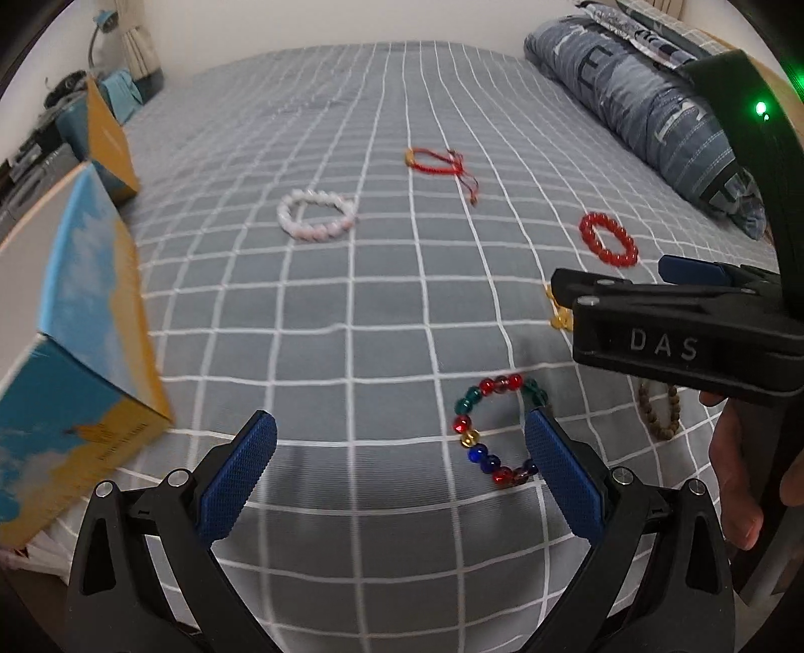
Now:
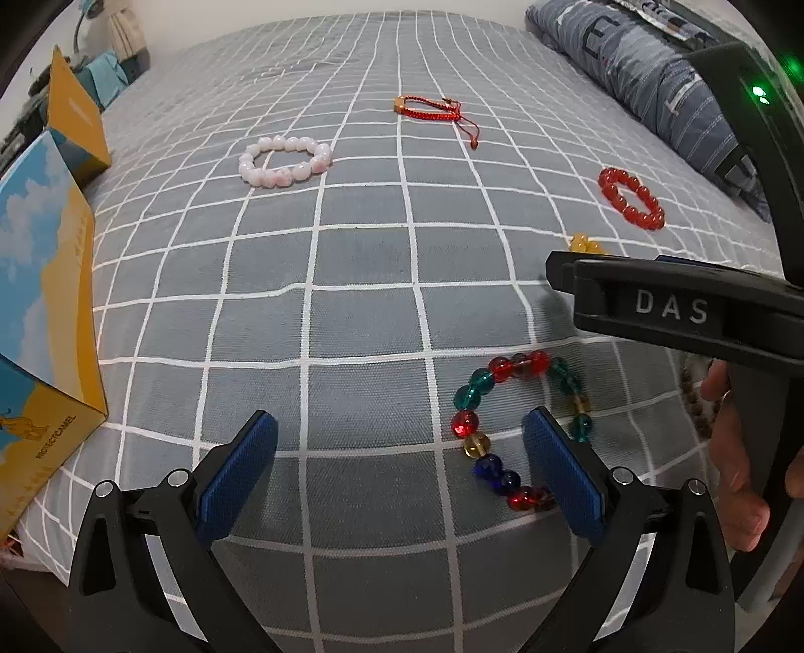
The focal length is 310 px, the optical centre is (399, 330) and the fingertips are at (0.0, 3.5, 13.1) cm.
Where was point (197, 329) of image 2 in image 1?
[259, 355]
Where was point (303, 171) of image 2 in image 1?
[337, 229]
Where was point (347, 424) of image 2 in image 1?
[380, 424]
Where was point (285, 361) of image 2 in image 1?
[334, 380]
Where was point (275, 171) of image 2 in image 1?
[312, 225]
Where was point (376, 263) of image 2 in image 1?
[398, 309]
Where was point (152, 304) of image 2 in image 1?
[215, 334]
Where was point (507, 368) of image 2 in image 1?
[491, 386]
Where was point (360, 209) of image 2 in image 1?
[383, 264]
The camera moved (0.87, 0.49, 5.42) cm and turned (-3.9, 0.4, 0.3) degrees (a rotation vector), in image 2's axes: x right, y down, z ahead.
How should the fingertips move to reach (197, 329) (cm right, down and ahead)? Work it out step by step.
Match in image 1: (259, 355)
Lens distortion: too large to triangulate
Estimated depth ≈ 12.6 cm
Right of the camera ≈ -9.8 cm
Down from the camera ≈ 0.0 cm
From the fingertips = (right, down, depth) - fingertips = (-9.8, 0.0, 12.6) - (0.0, 3.5, 13.1) = (-9.8, -3.5, -0.5) cm
Would closing now pinch that exact spot? no
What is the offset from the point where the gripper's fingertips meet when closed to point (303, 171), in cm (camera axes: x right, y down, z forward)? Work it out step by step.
Match in image 1: (337, 229)
Lens distortion: too large to triangulate
Estimated depth ≈ 17.1 cm
Right of the camera ≈ -6.1 cm
Down from the camera ≈ -10.1 cm
From the fingertips = (right, down, depth) - fingertips = (-6.1, -10.1, 17.1) - (0.0, 3.5, 13.1) = (-6.1, -13.6, 4.0) cm
Would closing now pinch that exact spot? no
